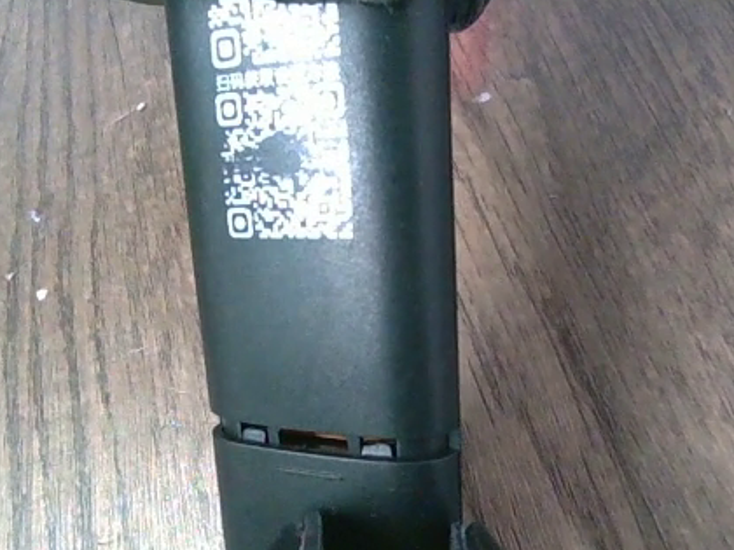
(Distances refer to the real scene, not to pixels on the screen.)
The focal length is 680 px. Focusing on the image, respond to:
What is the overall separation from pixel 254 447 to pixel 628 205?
9.1 cm

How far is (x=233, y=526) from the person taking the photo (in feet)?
0.32

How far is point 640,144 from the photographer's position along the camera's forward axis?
143 mm

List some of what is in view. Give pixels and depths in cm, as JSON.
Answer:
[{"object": "white printed code label", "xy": [283, 110], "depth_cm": 8.5}]

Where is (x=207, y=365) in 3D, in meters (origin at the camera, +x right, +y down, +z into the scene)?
(-0.023, 0.013, 0.100)

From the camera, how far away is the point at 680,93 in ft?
0.47

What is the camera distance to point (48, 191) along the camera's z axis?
20.1cm

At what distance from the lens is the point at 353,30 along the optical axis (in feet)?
0.26

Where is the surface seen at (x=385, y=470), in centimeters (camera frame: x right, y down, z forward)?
(0.2, 2.5, 8.6)

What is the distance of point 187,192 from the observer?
0.10 m

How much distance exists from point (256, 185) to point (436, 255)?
2.5cm

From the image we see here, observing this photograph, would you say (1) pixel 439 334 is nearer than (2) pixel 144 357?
Yes

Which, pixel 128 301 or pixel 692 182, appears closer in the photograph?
pixel 692 182

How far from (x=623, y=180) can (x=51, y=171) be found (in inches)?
6.22

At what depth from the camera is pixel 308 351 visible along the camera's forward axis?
90mm

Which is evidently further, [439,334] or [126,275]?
[126,275]

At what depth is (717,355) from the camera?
121 millimetres

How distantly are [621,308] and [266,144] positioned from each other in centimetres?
7.9
